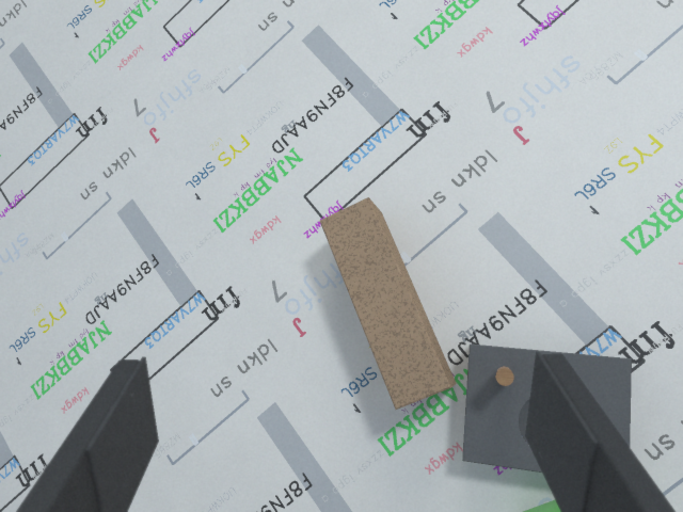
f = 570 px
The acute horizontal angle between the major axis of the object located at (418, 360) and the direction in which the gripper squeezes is 69°.
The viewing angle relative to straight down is 18°.
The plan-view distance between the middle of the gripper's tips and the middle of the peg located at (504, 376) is 2.9 centimeters.
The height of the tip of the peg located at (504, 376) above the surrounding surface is 2.6 centimeters.
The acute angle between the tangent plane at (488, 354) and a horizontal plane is 0°.
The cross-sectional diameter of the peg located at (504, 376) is 0.8 centimeters.
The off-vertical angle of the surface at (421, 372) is 90°.
